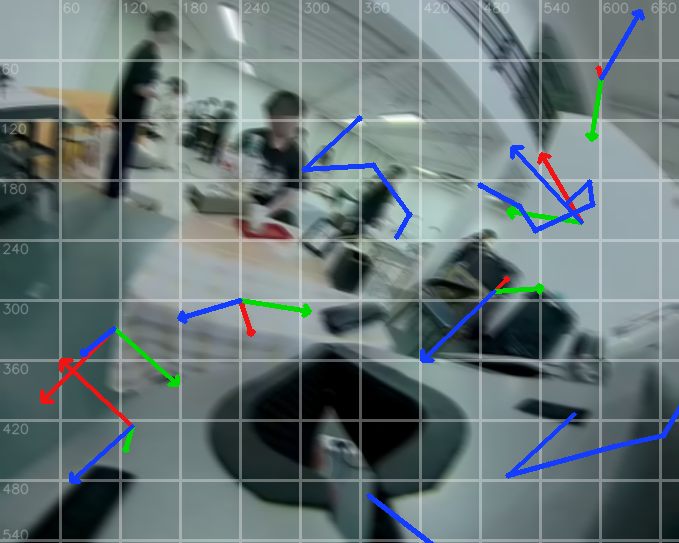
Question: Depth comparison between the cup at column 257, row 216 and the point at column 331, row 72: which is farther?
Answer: point at column 331, row 72

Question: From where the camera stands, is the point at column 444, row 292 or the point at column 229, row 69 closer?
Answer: point at column 444, row 292

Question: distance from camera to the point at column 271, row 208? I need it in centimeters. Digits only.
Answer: 116

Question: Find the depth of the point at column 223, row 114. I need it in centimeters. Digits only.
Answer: 329

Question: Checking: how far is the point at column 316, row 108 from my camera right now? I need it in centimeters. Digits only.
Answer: 405

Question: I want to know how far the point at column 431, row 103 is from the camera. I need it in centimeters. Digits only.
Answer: 254

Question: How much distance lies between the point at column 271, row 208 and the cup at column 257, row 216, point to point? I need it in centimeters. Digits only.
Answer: 56

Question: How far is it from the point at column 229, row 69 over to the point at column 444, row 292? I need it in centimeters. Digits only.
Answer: 615

